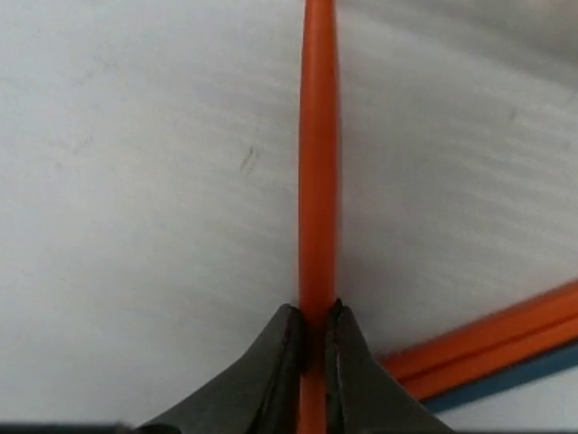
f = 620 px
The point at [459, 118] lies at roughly 12.8 cm from the camera.
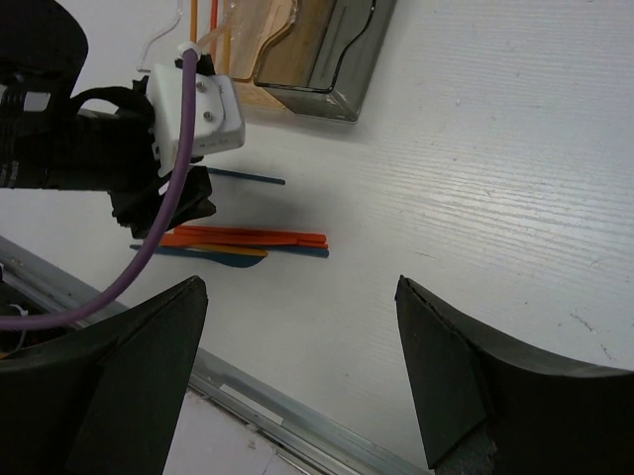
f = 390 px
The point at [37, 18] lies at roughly 17.7 cm from the camera.
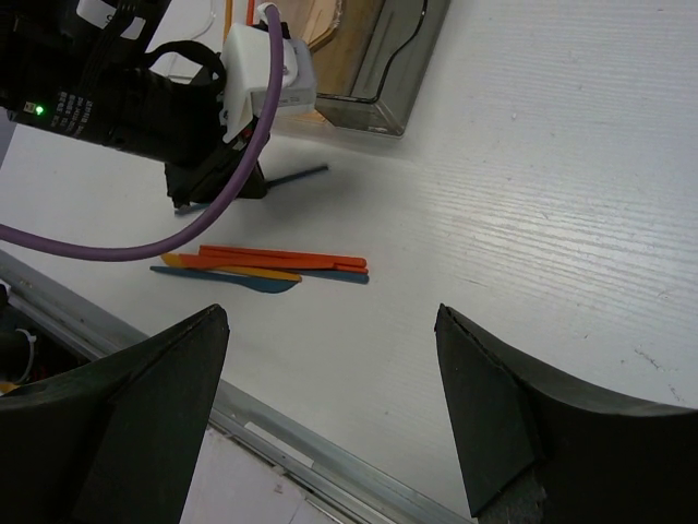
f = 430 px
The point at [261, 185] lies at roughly 39.1 cm from the camera.
